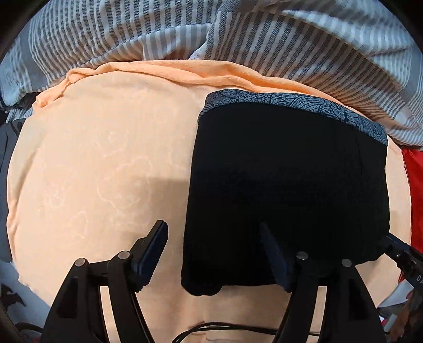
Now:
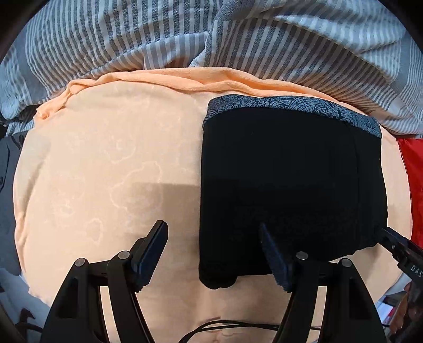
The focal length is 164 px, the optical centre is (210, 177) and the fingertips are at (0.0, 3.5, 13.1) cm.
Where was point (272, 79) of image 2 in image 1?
[276, 77]
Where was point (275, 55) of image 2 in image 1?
[280, 51]
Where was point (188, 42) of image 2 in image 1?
[189, 33]
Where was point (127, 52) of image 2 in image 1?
[127, 42]
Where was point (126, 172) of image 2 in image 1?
[116, 166]
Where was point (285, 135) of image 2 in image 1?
[287, 136]
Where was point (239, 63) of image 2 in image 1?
[243, 58]
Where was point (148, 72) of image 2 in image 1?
[147, 62]
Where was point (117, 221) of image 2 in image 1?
[103, 216]
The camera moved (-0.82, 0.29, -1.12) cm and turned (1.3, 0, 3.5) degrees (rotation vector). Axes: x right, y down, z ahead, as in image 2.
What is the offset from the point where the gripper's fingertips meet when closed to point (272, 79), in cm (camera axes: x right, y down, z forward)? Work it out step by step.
Same point in image 1: (276, 77)
Lens distortion: too large to triangulate
Depth by eye ≈ 22.7 cm
Right of the camera ≈ 10.5 cm
Down from the camera ≈ -16.6 cm
From the fingertips = (right, down, depth) - fingertips = (10.5, -16.6, 22.7) - (0.0, 3.5, 13.1) = (10.5, -20.1, 9.6) cm
Is that point where the fingertips would close? no
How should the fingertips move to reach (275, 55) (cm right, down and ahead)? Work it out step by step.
Same point in image 1: (280, 51)
Lens distortion: too large to triangulate
Depth by eye ≈ 18.1 cm
Right of the camera ≈ 9.7 cm
Down from the camera ≈ -18.4 cm
From the fingertips = (right, down, depth) - fingertips = (9.7, -18.4, 18.1) - (0.0, 3.5, 13.1) = (9.7, -21.9, 5.0) cm
Is that point where the fingertips would close? no
